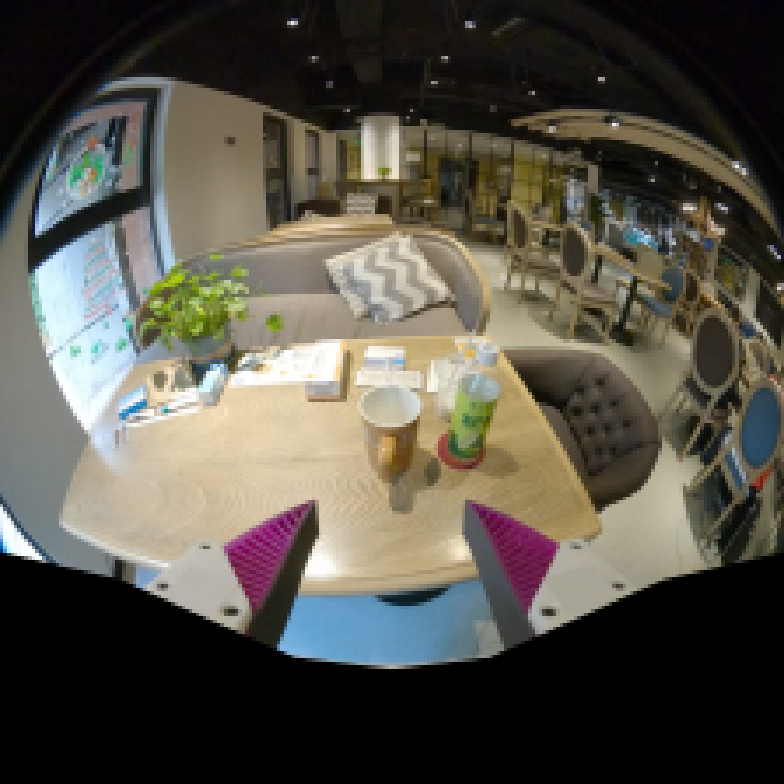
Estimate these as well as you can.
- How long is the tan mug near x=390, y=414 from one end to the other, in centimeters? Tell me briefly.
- That's around 14.0 cm.
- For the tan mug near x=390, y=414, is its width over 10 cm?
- nope
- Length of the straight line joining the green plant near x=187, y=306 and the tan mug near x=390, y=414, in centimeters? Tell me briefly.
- I'd say 54.5 cm.
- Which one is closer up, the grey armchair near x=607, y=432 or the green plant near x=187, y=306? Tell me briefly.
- Pretty sure it's the green plant.
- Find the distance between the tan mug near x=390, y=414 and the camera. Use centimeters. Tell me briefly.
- Somewhere near 48.6 cm.
